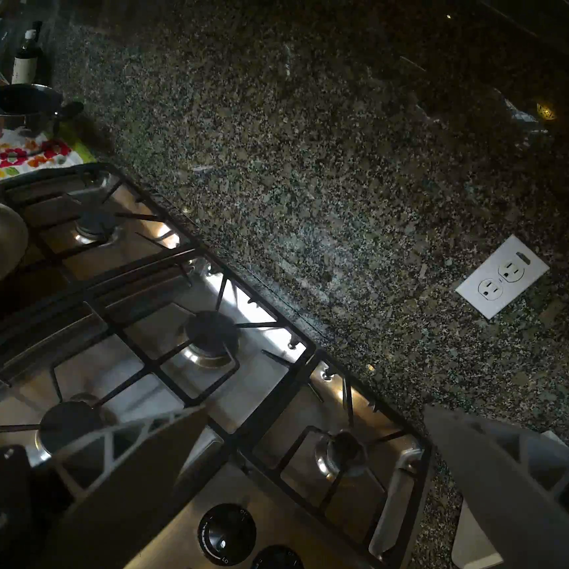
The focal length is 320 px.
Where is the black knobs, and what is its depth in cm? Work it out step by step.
Position in the image: (226, 535)
Edge pixels: (227, 503), (227, 566)
Span in the image = 566 − 503 = 63 px
Actual span ≈ 6.8 cm
Distance from the camera = focal length × actual span / span in the image = 320 × 6.8 / 63 = 34.5 cm
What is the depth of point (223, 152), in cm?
56.2
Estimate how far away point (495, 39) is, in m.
0.31
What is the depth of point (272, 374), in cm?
50.6
